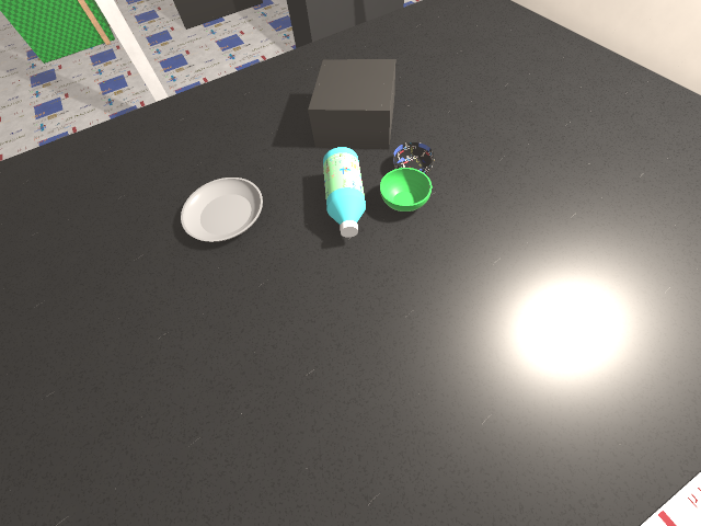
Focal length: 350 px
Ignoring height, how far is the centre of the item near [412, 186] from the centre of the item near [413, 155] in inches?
roughly 3in

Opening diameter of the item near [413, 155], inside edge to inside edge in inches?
roughly 3in

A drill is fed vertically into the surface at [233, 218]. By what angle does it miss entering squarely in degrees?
roughly 0°

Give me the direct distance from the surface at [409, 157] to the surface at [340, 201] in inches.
roughly 8in

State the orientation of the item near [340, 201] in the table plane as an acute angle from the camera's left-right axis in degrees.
roughly 84°

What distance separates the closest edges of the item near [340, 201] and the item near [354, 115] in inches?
roughly 3in

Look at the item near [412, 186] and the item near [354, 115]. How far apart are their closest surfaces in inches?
roughly 4in

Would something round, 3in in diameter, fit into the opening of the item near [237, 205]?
yep

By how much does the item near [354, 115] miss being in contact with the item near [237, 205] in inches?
roughly 6in

